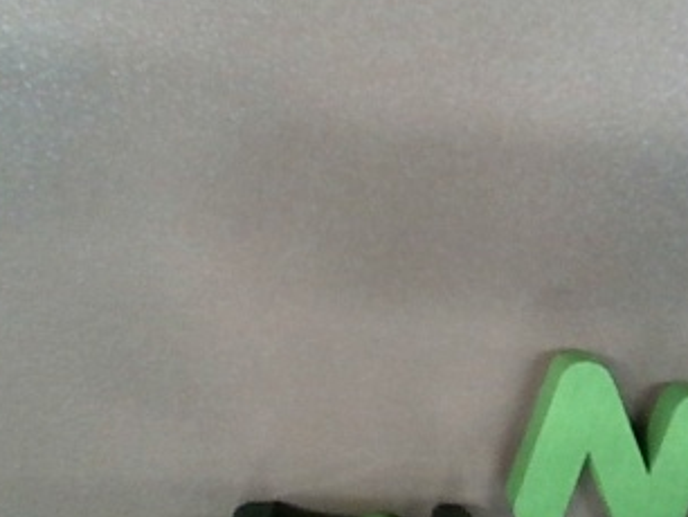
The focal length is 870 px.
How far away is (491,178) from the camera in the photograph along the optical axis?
0.472ft

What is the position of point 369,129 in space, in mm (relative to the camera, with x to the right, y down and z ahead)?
(4, -21, 143)

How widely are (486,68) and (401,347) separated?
49 mm

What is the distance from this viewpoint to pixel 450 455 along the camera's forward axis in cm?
15.3

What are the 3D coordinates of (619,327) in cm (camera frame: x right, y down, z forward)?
(4.8, 1.2, 14.8)

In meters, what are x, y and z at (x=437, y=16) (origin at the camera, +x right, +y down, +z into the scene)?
(0.015, -0.039, 0.140)

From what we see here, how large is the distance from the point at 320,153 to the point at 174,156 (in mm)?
24

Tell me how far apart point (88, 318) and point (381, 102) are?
0.062 metres

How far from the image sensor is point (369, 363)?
0.495 feet

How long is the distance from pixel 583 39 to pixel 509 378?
5.8cm

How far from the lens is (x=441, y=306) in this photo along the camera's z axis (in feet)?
0.487

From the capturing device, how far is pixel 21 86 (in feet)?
0.476

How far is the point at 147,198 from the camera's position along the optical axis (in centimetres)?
14.8

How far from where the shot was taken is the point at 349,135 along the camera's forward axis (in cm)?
14.4

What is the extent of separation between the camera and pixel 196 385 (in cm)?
15.3

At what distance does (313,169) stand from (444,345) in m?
0.037

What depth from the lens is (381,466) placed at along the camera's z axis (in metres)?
0.154
